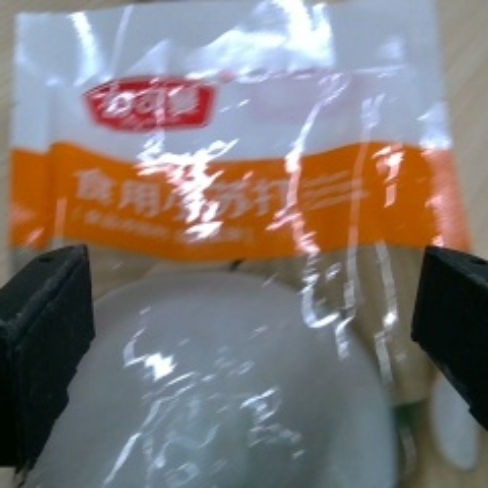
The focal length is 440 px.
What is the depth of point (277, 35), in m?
0.16
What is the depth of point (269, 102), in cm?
15.9
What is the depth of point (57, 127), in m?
0.15
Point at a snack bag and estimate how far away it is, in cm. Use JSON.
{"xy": [232, 145], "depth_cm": 15.4}
